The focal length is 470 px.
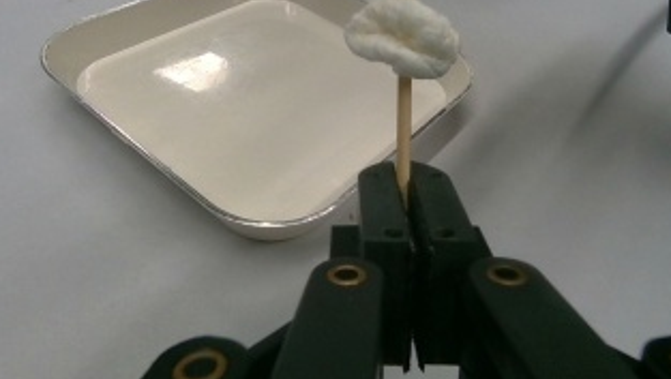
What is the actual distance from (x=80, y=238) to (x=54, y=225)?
1.1 centimetres

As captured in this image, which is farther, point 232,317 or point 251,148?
point 251,148

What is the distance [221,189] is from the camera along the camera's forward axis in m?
0.178

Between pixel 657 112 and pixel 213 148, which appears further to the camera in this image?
pixel 657 112

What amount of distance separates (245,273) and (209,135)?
0.067m

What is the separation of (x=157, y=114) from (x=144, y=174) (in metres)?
0.033

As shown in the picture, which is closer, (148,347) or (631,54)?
(148,347)

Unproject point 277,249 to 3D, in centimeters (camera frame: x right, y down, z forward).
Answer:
(-2.0, 2.1, 16.4)

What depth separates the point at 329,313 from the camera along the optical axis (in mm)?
63

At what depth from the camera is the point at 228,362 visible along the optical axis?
59mm

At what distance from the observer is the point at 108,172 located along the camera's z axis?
178 mm

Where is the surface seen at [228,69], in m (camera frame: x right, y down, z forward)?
(-0.052, -0.058, 0.226)

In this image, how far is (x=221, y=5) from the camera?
25.7 centimetres

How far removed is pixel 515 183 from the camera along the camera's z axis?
200 mm

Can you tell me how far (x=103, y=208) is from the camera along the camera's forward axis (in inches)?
6.60

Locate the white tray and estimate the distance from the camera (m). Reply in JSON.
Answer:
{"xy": [219, 110], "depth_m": 0.206}

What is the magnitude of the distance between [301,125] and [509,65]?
0.136m

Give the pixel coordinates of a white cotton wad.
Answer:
[404, 35]

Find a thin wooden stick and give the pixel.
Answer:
[406,118]

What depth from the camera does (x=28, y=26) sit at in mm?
234
